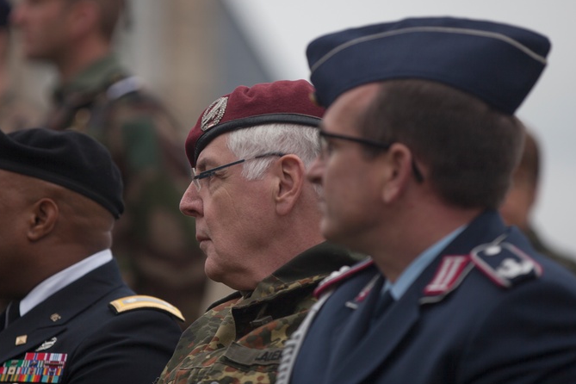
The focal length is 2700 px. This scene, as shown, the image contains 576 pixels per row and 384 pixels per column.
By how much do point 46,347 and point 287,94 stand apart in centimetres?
106

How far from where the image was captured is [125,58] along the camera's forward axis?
33.9 metres

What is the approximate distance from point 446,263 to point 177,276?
6963 mm

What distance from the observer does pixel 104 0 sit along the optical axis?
44.6 ft

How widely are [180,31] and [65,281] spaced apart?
27.2 m

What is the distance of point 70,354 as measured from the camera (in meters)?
7.57

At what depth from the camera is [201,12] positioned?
35743 millimetres

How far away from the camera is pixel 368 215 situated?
5363mm

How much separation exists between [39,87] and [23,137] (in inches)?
899

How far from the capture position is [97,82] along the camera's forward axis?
42.5 ft

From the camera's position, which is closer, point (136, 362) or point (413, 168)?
point (413, 168)

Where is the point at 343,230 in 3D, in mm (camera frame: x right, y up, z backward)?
(110, -77, -5409)

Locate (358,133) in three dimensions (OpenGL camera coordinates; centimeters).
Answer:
(14, 12, -537)

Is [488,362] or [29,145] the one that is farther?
[29,145]

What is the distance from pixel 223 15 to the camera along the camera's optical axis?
37467 millimetres

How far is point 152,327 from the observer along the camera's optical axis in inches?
306

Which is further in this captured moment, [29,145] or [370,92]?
[29,145]

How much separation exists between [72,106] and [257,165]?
5702mm

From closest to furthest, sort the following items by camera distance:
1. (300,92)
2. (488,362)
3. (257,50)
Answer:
1. (488,362)
2. (300,92)
3. (257,50)

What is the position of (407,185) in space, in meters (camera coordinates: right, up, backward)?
(0.23, 0.01, -5.31)

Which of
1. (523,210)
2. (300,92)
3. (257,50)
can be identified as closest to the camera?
(300,92)

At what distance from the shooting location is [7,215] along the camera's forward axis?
322 inches

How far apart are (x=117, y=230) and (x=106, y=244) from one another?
147 inches
